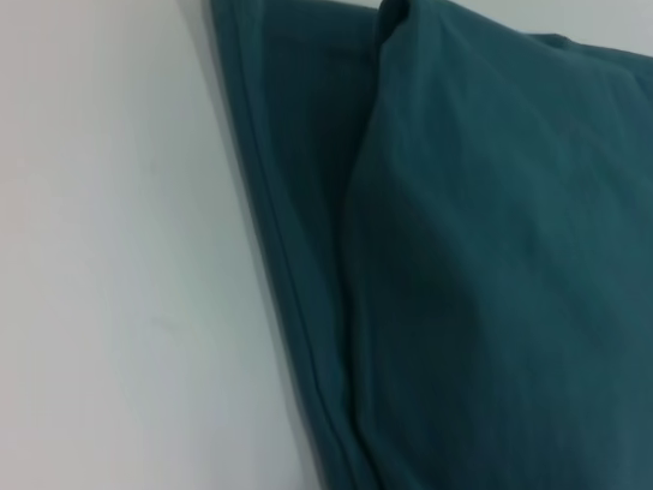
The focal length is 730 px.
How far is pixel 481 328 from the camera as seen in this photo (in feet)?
0.715

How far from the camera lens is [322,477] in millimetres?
208

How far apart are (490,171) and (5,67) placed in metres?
0.153

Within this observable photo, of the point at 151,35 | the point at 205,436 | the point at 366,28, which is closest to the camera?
the point at 205,436

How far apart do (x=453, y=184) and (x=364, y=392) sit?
7.4 centimetres

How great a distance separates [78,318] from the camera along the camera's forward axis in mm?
189

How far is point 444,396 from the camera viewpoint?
0.214m

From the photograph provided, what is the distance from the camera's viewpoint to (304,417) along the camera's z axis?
212 mm

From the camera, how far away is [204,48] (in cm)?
24.8

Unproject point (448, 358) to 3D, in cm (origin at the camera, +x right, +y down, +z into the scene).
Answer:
(3.6, 3.4, 21.6)

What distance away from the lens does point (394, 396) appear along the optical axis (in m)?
0.217

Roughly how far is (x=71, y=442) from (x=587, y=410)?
0.480ft

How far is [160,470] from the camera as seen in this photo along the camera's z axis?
185 mm

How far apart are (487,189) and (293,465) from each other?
0.109 m

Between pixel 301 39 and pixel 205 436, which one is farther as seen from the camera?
pixel 301 39

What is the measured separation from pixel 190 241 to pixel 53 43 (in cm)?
7.1

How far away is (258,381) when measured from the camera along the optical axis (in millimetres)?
209

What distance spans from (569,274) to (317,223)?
0.282ft

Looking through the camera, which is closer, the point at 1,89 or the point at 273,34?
the point at 1,89

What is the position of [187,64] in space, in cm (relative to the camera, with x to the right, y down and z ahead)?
(-4.5, -5.9, 24.1)

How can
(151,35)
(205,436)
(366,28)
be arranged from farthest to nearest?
1. (366,28)
2. (151,35)
3. (205,436)

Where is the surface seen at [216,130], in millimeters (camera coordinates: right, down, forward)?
(-35, -37, 237)

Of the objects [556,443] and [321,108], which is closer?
[556,443]
